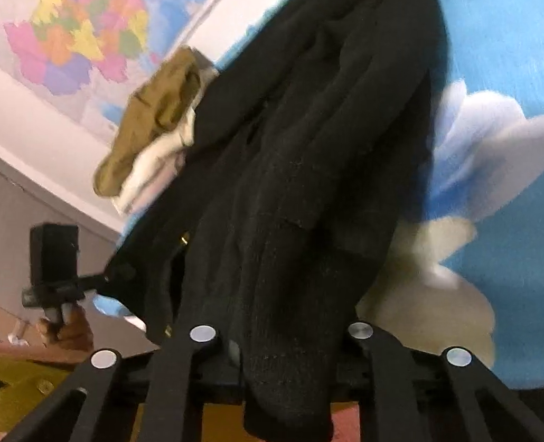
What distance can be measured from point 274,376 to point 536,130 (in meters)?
0.129

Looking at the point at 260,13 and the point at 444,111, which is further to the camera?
the point at 260,13

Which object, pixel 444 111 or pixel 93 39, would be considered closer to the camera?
pixel 444 111

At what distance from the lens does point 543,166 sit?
0.091 m

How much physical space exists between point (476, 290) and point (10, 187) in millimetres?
1981

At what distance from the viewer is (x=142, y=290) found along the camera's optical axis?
1.309 ft

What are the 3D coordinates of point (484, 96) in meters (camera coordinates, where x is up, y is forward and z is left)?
(0.057, 0.126, -0.102)

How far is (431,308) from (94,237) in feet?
6.151

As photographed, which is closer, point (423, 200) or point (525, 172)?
point (525, 172)

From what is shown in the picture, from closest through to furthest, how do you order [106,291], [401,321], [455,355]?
[455,355] < [401,321] < [106,291]

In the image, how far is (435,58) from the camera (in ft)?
0.541

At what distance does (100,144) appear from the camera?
1.077 m

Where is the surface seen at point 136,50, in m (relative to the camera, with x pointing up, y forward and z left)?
(0.392, 0.651, 0.324)

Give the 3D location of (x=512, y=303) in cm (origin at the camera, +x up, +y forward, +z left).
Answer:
(-3.2, 9.2, -8.5)

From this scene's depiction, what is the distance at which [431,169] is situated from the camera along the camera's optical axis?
14.5cm

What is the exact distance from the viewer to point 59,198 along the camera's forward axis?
1.569 meters

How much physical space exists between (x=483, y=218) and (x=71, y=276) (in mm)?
484

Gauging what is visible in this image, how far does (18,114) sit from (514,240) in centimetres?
151.6

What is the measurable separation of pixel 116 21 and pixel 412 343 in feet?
2.574

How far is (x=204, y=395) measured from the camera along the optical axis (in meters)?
0.071

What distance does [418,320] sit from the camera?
0.413 ft

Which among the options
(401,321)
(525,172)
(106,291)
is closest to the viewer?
(525,172)

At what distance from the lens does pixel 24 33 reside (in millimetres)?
621
